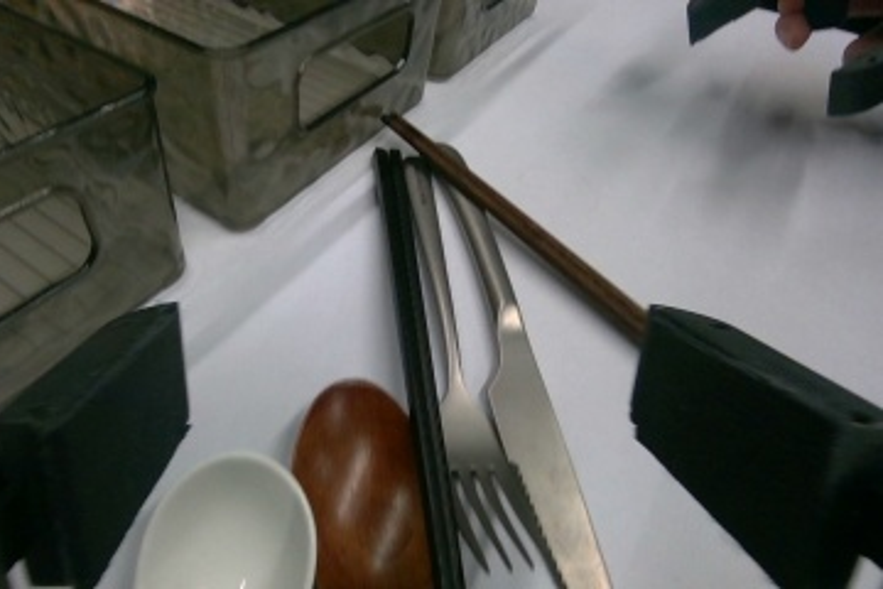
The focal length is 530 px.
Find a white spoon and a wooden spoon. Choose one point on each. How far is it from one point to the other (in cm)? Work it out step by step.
White spoon: at (226, 531), depth ≈ 13.6 cm
Wooden spoon: at (366, 492), depth ≈ 14.4 cm
Offset in the image plane ≈ 3.7 cm
Depth offset = 14.4 - 13.6 = 0.8 cm
Straight-line distance = √(offset in the image plane² + depth offset²) = √(3.7² + 0.8²) = 3.8 cm
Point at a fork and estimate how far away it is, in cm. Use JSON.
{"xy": [457, 406], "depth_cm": 17.8}
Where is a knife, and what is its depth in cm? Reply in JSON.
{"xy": [531, 425], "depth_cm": 17.6}
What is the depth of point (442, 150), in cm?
25.3
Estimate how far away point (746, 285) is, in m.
0.231
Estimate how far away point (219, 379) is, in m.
0.180
